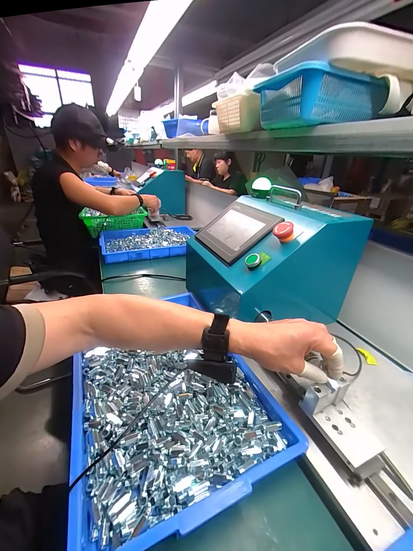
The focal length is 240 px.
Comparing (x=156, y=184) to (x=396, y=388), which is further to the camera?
(x=156, y=184)

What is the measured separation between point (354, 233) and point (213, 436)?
1.437 feet

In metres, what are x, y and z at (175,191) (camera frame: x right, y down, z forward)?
(-0.196, -0.527, 1.484)

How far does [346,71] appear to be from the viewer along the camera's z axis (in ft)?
1.480

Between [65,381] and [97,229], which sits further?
[65,381]

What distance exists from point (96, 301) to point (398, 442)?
0.482 metres

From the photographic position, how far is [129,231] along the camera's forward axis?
113.5cm

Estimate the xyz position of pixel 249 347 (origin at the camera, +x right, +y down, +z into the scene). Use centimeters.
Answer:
(5.7, 9.6, 31.3)

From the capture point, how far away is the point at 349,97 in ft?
1.609

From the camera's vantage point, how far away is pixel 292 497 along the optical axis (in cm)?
30.2

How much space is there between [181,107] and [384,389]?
2643 mm

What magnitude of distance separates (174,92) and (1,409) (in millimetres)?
2471

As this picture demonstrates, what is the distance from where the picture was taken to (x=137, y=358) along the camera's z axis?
18.35 inches

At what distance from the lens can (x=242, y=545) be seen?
0.867ft

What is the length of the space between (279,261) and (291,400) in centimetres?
23.4

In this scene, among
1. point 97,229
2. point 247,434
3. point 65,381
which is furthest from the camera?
point 65,381

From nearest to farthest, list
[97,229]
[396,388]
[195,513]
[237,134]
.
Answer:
[195,513] < [396,388] < [237,134] < [97,229]

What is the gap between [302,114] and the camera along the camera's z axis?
499 millimetres

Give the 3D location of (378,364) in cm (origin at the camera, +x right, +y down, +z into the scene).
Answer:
(34.4, 17.7, 47.3)

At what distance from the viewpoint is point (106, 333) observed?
331 millimetres

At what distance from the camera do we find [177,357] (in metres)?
0.454

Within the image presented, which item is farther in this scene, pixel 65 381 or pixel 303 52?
pixel 65 381

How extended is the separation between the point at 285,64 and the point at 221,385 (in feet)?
2.226
